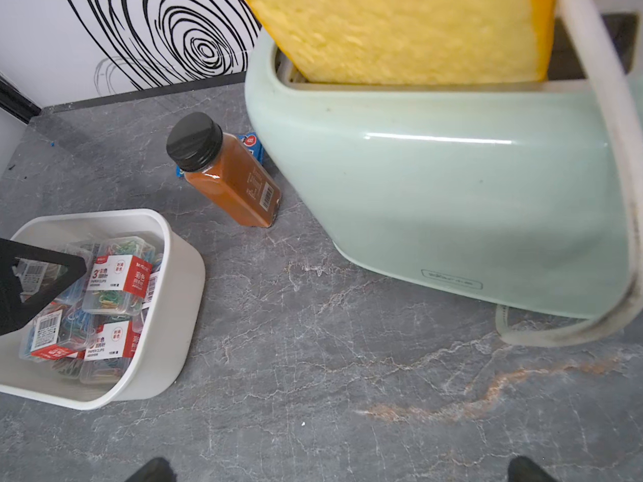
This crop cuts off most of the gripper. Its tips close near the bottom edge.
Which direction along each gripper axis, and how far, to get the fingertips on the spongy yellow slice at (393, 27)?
1.6 cm right, then 10.6 cm up, then 7.4 cm forward
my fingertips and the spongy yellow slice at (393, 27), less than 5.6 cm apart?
no
